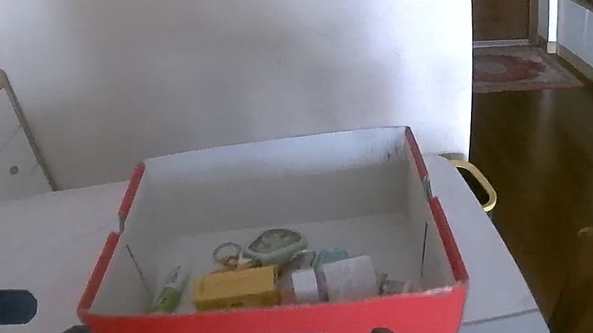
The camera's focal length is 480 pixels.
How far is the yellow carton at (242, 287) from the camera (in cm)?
40.6
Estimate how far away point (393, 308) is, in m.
0.299
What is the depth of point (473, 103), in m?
2.103
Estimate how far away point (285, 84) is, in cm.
124.0
